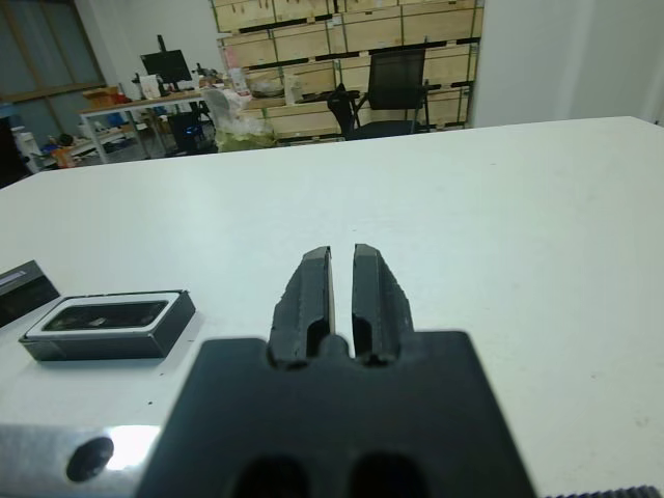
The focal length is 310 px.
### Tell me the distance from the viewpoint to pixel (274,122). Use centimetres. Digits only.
255.7

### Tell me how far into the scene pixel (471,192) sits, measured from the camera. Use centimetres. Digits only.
37.1

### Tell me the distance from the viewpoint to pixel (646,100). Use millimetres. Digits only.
2014

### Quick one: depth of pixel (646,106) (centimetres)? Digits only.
203.0

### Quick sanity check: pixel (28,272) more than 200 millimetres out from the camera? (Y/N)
Y

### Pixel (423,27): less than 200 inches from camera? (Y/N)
Y

